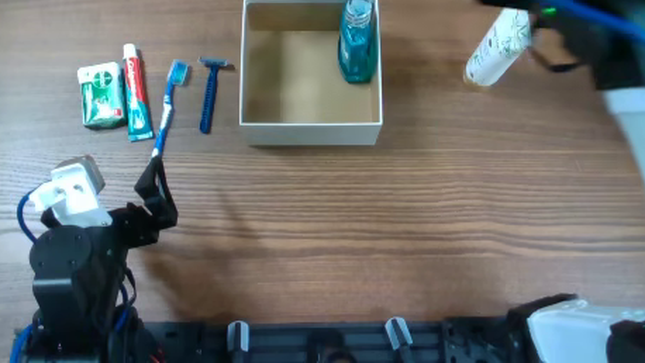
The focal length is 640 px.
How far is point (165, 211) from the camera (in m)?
0.725
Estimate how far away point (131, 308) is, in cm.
70.9
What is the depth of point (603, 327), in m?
0.524
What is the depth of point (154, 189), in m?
0.708
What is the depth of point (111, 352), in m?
0.605
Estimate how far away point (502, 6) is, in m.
0.558
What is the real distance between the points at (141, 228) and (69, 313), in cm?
13.5
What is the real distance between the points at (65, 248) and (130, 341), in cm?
15.9
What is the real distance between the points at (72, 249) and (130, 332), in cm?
15.2
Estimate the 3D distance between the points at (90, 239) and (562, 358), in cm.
47.1
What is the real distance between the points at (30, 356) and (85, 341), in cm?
4.9
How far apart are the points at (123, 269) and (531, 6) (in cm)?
48.5
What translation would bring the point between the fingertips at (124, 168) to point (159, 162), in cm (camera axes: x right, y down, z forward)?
4.7, -0.8, -1.8
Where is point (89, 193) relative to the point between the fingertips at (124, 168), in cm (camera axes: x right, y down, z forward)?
-4.3, 3.1, 0.0
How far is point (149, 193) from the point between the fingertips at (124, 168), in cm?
9.7
